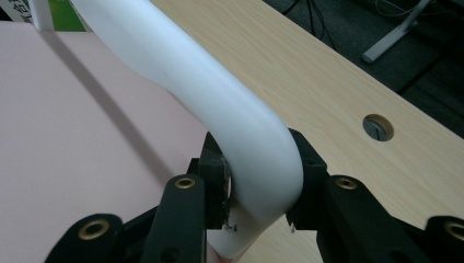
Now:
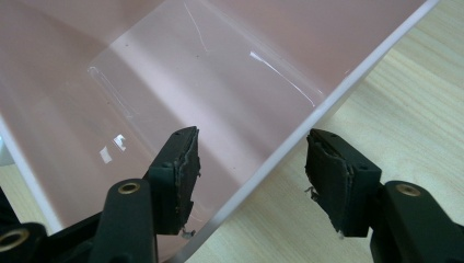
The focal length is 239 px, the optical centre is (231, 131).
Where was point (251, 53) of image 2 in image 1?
hidden
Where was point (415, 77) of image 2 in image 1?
hidden
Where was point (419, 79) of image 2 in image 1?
hidden
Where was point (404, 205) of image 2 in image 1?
on the gripper
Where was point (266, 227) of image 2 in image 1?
out of view
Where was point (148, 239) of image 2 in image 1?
on the gripper
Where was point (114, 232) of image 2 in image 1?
on the gripper
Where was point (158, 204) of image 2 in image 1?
on the gripper
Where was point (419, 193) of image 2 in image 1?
on the gripper
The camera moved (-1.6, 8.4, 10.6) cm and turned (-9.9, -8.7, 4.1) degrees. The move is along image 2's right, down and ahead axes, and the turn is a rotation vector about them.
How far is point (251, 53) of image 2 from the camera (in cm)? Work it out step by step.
Match in image 1: hidden, so can't triangulate
Depth by eye ≈ 22.1 cm
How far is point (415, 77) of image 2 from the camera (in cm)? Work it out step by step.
Match in image 1: hidden, so can't triangulate
Depth by eye ≈ 19.9 cm
